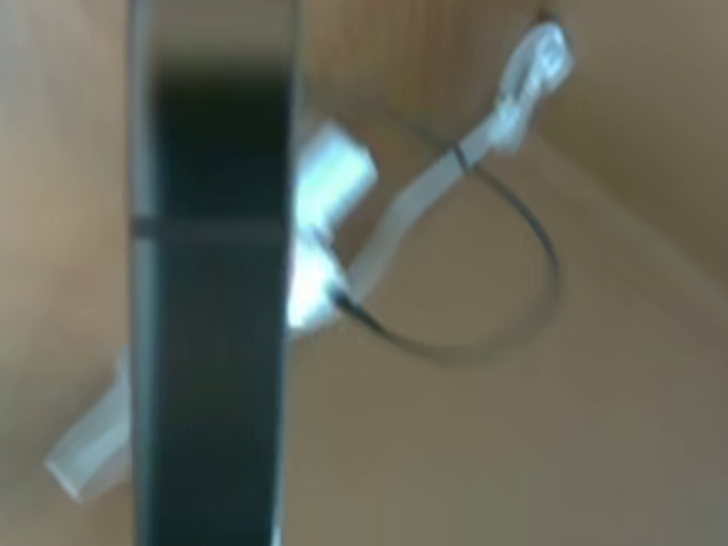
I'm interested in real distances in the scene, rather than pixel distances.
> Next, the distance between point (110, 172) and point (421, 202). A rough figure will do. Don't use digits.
Twenty-two inches.
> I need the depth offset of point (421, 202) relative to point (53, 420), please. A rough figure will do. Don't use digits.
Sixteen inches.
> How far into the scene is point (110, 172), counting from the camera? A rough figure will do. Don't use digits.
Twelve inches.
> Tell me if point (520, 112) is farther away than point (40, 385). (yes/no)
Yes.
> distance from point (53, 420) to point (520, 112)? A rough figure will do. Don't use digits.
Twenty-two inches.
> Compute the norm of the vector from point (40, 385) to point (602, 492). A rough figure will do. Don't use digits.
Twenty-five inches.
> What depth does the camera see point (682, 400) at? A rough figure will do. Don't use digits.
Thirty-four inches.
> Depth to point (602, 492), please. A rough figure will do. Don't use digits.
Thirty-four inches.
